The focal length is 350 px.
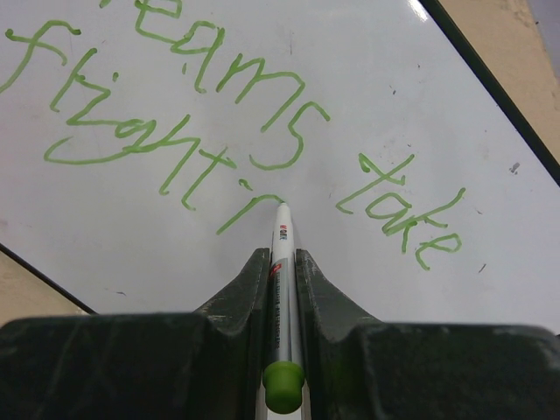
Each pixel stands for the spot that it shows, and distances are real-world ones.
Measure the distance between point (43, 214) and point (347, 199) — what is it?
19.4cm

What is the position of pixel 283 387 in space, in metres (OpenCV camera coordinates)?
(-0.001, 0.038, 0.076)

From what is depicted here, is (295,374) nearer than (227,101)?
Yes

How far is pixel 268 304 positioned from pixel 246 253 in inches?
4.48

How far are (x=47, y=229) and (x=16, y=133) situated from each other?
0.063 m

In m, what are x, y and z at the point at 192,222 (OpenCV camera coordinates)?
(-0.058, 0.004, 0.211)

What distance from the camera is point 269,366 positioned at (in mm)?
80

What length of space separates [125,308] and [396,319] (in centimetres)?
19.1

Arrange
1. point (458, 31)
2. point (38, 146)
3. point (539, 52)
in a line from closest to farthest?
point (458, 31), point (38, 146), point (539, 52)

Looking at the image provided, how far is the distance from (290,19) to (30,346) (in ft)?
0.539

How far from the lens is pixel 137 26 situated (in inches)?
6.51

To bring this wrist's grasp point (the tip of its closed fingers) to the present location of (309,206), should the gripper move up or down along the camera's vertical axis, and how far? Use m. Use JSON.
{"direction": "up", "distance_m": 0.023}

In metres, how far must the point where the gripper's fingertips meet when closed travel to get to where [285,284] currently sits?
0.039

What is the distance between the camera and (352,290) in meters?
0.222

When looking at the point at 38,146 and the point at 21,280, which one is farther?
the point at 21,280

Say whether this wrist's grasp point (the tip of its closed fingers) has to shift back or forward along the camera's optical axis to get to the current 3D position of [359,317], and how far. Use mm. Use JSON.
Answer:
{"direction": "back", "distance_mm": 71}

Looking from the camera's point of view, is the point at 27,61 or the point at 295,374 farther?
the point at 27,61

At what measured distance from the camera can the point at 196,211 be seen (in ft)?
0.681

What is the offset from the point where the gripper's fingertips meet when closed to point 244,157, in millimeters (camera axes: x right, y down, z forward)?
(-22, -50, 40)

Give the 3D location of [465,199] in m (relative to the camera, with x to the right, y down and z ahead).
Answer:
(0.098, -0.009, 0.188)

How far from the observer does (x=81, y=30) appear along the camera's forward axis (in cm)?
16.9

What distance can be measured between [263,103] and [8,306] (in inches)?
10.48

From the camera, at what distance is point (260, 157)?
18.8 centimetres

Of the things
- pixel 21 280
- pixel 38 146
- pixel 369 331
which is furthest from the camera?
pixel 21 280

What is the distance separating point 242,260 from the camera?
220 mm

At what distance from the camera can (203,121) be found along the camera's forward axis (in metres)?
0.183

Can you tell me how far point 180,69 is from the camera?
17.2 centimetres
